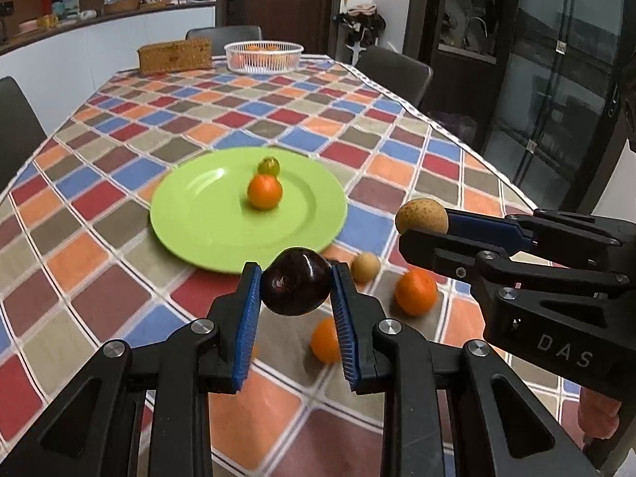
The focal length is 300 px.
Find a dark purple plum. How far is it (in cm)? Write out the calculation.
Location: (296, 281)
Endpoints: (272, 310), (321, 255)
Size in the image = √((321 - 272)² + (310 - 255)²) = 74 px
True size ≈ 2.8 cm
Depth = focal length × true size / size in the image = 300 × 2.8 / 74 = 11.4 cm
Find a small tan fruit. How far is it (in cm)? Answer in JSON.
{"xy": [366, 267], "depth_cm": 25.5}
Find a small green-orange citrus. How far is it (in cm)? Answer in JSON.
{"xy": [268, 166], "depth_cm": 37.3}
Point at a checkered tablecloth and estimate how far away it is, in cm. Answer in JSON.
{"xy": [181, 107], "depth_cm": 60.5}
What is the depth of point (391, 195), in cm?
38.3
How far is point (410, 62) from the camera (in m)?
0.751
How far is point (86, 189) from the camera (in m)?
0.353
